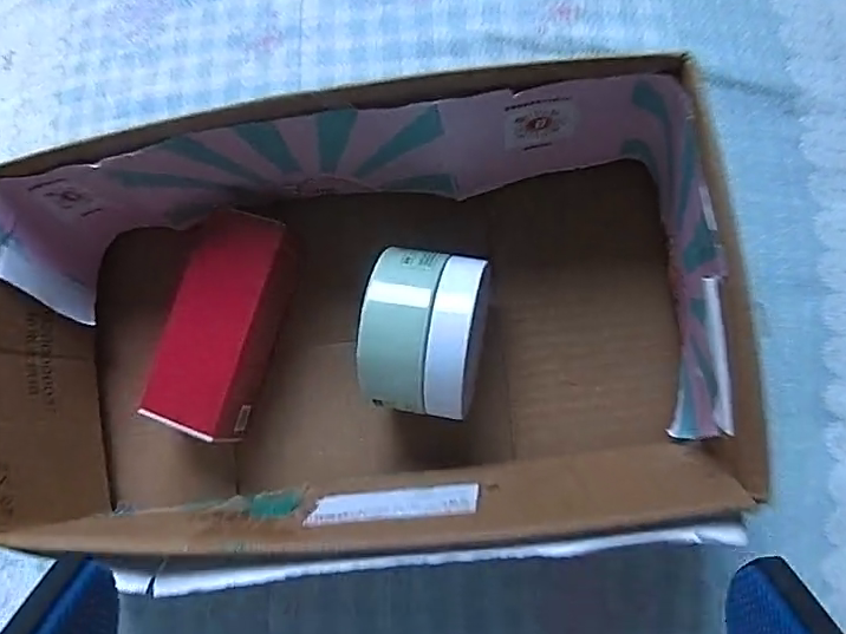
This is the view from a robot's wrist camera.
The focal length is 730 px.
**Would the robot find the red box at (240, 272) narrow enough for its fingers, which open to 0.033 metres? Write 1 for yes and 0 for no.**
0

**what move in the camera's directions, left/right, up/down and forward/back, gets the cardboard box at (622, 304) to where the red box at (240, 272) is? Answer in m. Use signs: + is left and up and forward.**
0.171, 0.014, -0.002

